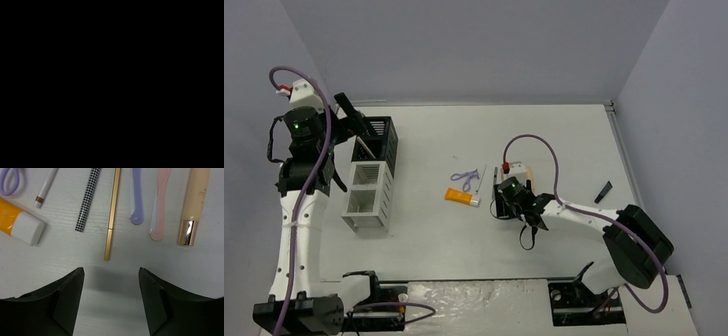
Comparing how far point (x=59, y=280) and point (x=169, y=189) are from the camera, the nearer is point (x=59, y=280).
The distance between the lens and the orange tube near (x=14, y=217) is 158 mm.
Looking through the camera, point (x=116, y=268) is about 178 mm away.
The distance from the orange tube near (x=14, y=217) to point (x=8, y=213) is 8 mm.
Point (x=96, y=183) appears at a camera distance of 168 mm.
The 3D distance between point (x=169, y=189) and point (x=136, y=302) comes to 147 mm.
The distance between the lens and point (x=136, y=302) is 182 mm.
